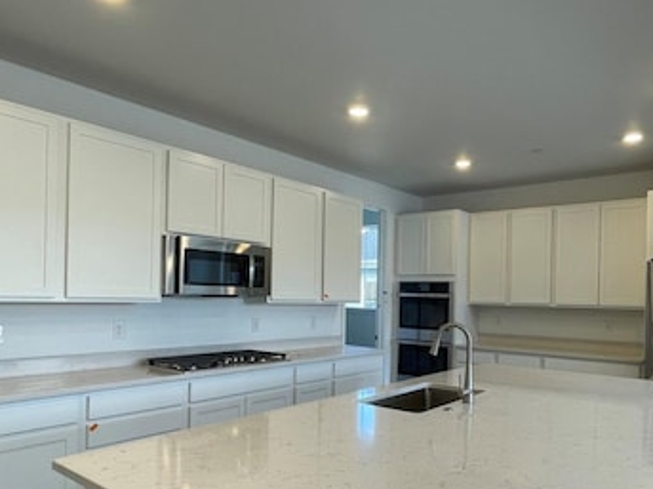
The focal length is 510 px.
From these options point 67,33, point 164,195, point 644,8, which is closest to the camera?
point 644,8

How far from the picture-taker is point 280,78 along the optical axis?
3140 mm

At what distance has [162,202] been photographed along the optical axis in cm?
341

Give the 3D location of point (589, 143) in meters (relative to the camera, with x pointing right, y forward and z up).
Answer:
(2.11, 3.95, 0.79)

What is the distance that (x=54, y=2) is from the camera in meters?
2.52

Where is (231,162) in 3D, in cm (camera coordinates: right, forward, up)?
(-69, 418, 60)

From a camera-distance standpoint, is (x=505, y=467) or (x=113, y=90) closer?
(x=505, y=467)

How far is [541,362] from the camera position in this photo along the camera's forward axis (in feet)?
14.9

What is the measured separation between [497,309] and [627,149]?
219 cm

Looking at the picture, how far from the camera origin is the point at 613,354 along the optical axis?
4.24 metres

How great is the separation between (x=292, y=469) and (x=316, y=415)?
60cm

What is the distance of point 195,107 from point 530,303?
352 cm

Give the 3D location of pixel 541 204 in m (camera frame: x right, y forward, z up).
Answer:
(2.33, 5.31, 0.41)

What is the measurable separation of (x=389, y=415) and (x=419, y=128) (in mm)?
2476

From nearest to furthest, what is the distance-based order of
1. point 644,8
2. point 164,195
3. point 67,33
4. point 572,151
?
point 644,8
point 67,33
point 164,195
point 572,151

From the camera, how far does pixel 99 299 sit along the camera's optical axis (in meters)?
3.10

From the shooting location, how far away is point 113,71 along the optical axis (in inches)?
127

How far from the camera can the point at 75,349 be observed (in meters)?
3.31

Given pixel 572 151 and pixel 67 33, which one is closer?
pixel 67 33

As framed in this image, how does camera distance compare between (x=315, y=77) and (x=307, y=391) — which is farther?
(x=307, y=391)

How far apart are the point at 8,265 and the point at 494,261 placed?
13.6 feet

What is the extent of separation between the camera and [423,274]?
18.3ft

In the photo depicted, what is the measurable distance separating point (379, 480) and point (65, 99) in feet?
10.3
